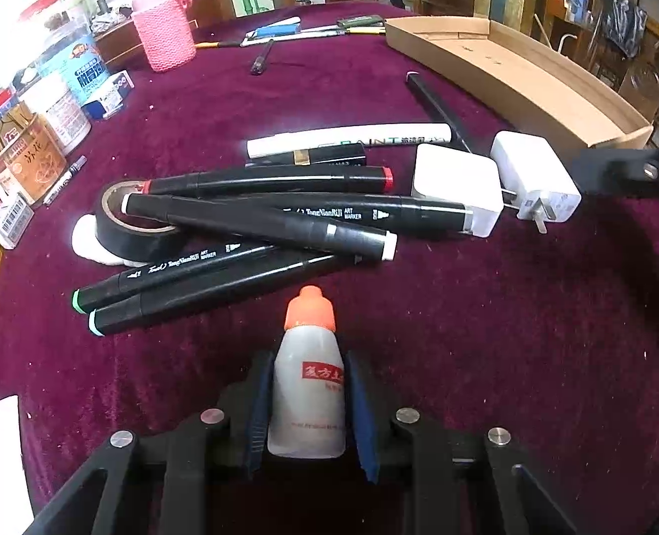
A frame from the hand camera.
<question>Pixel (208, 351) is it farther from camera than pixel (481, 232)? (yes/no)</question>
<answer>No.</answer>
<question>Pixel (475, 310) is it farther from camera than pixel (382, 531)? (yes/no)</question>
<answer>Yes.</answer>
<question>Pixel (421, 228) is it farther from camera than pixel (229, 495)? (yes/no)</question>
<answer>Yes.</answer>
